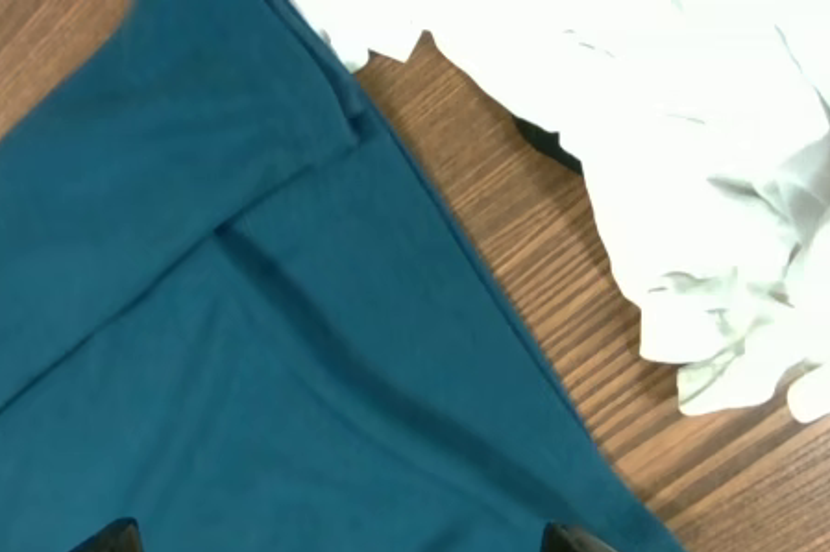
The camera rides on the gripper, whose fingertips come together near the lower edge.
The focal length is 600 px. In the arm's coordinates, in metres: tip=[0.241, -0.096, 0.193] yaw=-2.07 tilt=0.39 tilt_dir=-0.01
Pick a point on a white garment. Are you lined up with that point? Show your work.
White garment: at (749, 113)
Where the gripper would land: (435, 366)
Offset right in the picture ≈ 0.119 m
Offset up in the picture ≈ 0.106 m
Picture right, in the arm's axes = (cos(yaw), sin(yaw)) = (cos(-2.07), sin(-2.07)) = (-0.479, -0.878)
Picture up, in the arm's axes = (-sin(yaw), cos(yaw)) = (0.878, -0.479)
Move = offset right × picture right + offset up × picture up = 0.119 × (-0.479, -0.878) + 0.106 × (0.878, -0.479) = (0.036, -0.155) m
Goal = tip + move = (0.241, -0.096) + (0.036, -0.155) = (0.277, -0.251) m
Length of the move = √(0.036² + (-0.155)²) = 0.159 m
Lined up (within 0.02 m)? 0.159 ≥ 0.02, so no
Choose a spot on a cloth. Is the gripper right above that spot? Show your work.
Cloth: at (185, 335)
Where the gripper would land: (435, 366)
Offset right in the picture ≈ -0.133 m
Offset up in the picture ≈ 0.012 m
Picture right, in the arm's axes = (cos(yaw), sin(yaw)) = (cos(-2.07), sin(-2.07)) = (-0.479, -0.878)
Picture up, in the arm's axes = (-sin(yaw), cos(yaw)) = (0.878, -0.479)
Move = offset right × picture right + offset up × picture up = -0.133 × (-0.479, -0.878) + 0.012 × (0.878, -0.479) = (0.074, 0.111) m
Goal = tip + move = (0.241, -0.096) + (0.074, 0.111) = (0.315, 0.015) m
Length of the move = √(0.074² + 0.111²) = 0.133 m
Lined up (within 0.02 m)? 0.133 ≥ 0.02, so no
